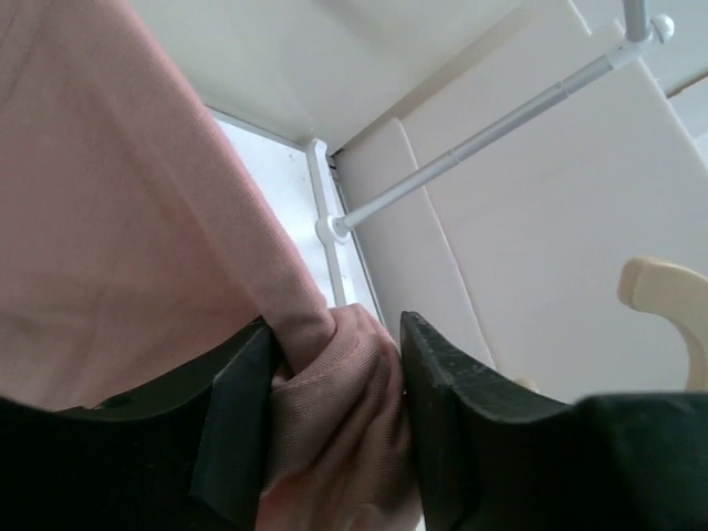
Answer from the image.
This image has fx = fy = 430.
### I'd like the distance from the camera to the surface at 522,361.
68.8cm

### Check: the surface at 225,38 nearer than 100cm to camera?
yep

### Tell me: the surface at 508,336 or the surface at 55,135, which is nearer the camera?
the surface at 55,135

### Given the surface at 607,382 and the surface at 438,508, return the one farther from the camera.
the surface at 607,382

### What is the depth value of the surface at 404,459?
11.8cm

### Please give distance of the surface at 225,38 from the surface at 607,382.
70.6cm

